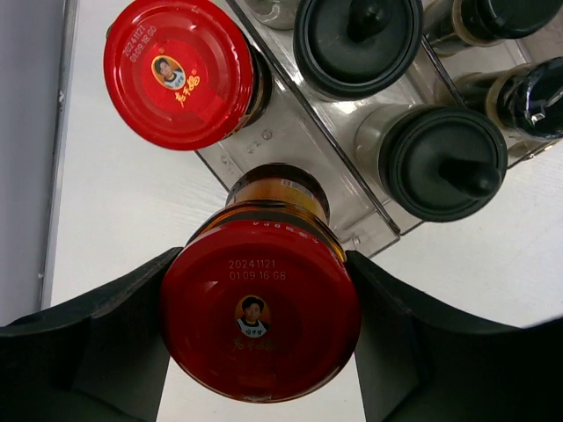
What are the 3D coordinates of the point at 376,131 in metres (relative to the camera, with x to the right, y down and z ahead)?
(0.063, -0.054, 0.218)

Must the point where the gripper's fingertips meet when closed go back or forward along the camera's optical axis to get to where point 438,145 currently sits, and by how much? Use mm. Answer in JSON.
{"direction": "forward", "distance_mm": 24}

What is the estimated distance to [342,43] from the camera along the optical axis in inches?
6.39

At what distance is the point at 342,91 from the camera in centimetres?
17.2

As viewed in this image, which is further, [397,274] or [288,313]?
[397,274]

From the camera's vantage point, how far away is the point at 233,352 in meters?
0.106

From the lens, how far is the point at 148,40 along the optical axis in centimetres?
14.2

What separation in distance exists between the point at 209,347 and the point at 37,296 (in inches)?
15.10

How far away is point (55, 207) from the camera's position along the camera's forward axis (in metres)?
0.327

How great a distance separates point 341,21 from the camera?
159 millimetres

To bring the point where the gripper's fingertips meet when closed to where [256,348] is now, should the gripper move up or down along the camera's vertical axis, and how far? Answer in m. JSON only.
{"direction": "down", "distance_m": 0.024}

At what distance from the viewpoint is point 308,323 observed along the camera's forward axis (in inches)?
4.07

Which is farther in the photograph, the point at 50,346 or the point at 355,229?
the point at 355,229

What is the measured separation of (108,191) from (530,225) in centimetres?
37.6

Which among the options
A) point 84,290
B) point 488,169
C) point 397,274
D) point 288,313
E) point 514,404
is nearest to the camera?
point 514,404

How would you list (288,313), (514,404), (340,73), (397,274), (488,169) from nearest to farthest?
(514,404) < (288,313) < (488,169) < (340,73) < (397,274)

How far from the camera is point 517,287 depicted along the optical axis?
1.040 feet

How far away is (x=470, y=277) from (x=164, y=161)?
29.7 centimetres

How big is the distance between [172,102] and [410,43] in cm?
11.4

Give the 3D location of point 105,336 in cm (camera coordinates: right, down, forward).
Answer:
(-4.1, 2.8, 8.0)

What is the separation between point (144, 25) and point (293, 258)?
116 mm

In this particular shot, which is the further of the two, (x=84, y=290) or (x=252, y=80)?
(x=84, y=290)

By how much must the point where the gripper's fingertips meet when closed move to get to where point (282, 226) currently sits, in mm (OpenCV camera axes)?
(7, -14, -47)

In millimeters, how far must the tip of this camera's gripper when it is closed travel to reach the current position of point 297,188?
39

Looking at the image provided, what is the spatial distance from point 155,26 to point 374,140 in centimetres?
13.8

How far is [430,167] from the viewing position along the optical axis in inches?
6.99

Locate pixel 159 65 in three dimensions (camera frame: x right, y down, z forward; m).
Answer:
(-0.050, -0.064, 0.145)
